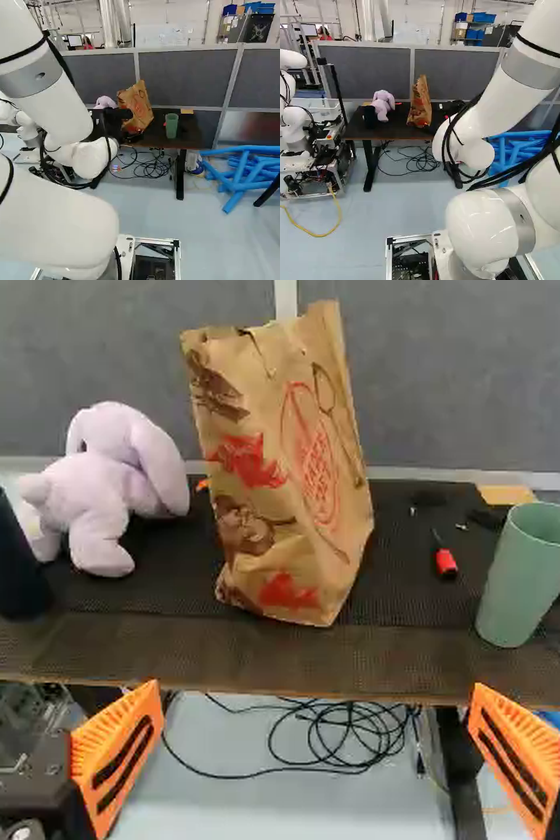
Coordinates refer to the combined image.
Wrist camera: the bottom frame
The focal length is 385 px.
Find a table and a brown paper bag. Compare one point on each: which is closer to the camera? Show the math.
Table: pixel (412, 584), depth ≈ 60.3 cm
Brown paper bag: pixel (298, 519), depth ≈ 40.7 cm
Depths: 40.7 < 60.3
Closer to the camera: brown paper bag
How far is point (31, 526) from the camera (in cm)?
59.0
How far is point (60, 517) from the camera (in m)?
0.561
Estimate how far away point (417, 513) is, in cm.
78.9
